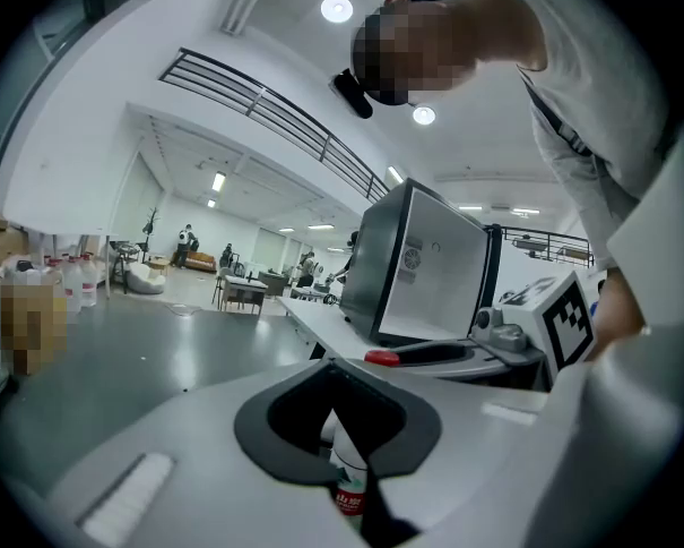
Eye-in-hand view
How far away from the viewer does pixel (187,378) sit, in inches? 31.7 inches
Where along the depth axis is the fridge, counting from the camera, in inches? 27.7 inches
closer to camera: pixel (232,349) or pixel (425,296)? pixel (425,296)
